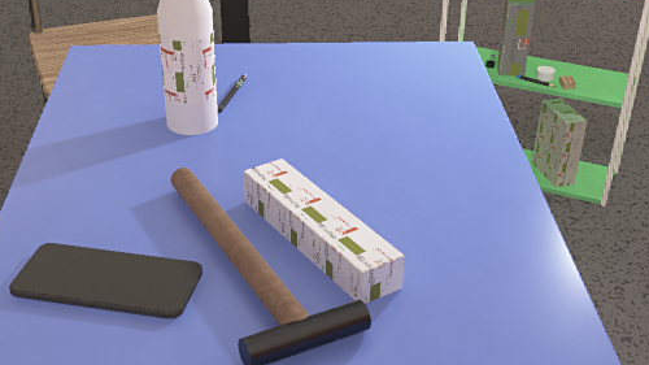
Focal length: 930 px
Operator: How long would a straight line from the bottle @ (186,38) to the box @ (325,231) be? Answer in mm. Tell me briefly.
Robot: Just about 303 millimeters.
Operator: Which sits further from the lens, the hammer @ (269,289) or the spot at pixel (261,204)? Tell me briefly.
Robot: The spot at pixel (261,204).
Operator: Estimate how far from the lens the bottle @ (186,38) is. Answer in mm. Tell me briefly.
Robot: The bottle @ (186,38) sits about 1019 millimeters away.
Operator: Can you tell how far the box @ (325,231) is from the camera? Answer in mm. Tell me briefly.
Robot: The depth is 849 millimeters.
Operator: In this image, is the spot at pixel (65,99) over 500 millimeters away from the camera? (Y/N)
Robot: Y
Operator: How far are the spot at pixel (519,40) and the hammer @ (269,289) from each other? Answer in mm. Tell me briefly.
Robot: Roughly 1985 millimeters in a straight line.
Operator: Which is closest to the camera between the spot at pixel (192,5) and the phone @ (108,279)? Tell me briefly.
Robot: I'd say the phone @ (108,279).
